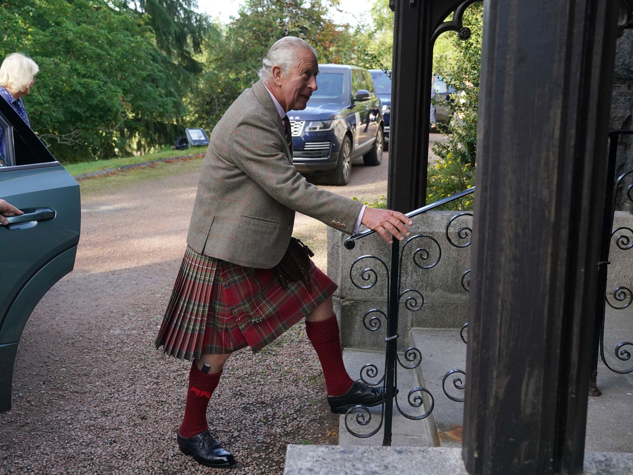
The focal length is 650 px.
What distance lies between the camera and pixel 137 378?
12.7 ft

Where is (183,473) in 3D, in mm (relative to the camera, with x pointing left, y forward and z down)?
(591, 2880, 1050)

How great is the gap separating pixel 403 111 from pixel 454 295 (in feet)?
3.76

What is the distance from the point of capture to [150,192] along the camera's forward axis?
10.6m

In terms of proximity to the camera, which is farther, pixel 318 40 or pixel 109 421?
pixel 318 40

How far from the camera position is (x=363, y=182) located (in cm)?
1087

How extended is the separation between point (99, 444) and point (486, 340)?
2.28 meters

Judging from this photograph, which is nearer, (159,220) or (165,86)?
(159,220)

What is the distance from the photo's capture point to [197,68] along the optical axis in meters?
24.9

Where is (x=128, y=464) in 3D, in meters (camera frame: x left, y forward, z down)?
(0.85, 2.95, 1.03)

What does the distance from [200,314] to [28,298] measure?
755 mm

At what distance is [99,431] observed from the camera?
3242 mm

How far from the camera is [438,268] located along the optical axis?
392 centimetres

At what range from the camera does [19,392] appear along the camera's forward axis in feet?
12.0

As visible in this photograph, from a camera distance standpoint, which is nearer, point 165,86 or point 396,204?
point 396,204

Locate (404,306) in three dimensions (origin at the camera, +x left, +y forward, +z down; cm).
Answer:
(-55, 404, 43)

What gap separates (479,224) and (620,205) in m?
3.74

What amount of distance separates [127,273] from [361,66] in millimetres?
14891

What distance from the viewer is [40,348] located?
4.33 meters

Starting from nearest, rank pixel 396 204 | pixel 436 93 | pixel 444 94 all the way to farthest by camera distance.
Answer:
pixel 396 204
pixel 436 93
pixel 444 94

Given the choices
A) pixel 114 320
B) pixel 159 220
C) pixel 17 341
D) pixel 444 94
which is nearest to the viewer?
pixel 17 341

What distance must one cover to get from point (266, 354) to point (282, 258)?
5.05 feet

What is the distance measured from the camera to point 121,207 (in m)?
9.31
